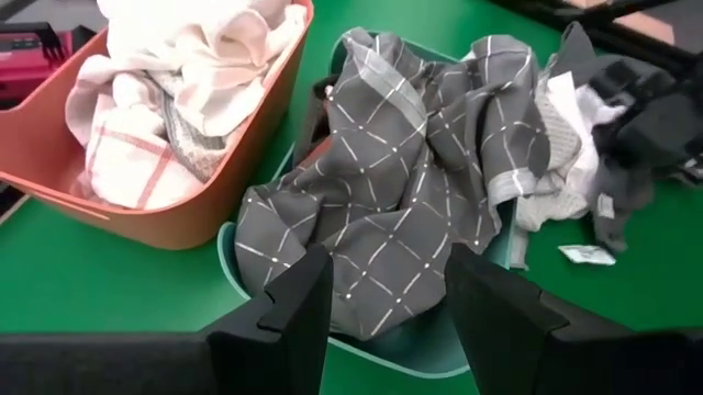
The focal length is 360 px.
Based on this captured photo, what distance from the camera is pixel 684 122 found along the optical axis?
1.103 ft

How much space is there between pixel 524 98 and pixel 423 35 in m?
0.360

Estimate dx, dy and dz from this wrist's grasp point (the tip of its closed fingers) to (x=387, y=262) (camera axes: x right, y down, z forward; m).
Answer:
(0.012, 0.023, 0.130)

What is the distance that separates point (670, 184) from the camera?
0.487 metres

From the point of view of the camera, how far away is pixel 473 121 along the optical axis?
0.819ft

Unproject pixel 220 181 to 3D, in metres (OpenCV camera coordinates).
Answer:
(-0.094, -0.013, 0.247)

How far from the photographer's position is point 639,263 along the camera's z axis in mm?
413

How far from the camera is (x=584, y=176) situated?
407 millimetres

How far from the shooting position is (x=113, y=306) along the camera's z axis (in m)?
0.298

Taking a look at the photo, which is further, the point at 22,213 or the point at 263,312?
the point at 22,213

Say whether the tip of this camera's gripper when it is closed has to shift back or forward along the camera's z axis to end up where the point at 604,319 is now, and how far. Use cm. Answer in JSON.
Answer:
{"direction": "back", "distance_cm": 4.8}

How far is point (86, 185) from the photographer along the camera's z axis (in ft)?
0.997

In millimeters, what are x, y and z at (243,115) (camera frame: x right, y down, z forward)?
(-90, -68, 285)

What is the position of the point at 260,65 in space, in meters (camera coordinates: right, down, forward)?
(-0.084, -0.121, 0.317)

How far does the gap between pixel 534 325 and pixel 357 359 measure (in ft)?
0.918

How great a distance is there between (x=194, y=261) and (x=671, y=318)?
504 millimetres

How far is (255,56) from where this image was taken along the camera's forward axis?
312 mm

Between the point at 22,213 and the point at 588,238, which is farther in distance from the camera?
the point at 588,238

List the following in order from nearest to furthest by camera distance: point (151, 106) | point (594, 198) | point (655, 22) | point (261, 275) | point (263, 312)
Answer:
point (263, 312) → point (261, 275) → point (151, 106) → point (594, 198) → point (655, 22)

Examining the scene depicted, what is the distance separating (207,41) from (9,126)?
16.4cm

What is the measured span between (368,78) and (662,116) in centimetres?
30.2

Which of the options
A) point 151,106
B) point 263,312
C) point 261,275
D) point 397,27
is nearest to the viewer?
point 263,312

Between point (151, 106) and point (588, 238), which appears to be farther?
point (588, 238)

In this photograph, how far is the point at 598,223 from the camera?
401 mm

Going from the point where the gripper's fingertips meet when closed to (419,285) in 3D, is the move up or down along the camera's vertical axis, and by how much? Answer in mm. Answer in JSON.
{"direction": "down", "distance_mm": 37}

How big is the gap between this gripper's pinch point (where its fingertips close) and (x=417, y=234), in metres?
0.134

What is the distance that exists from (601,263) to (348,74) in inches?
13.72
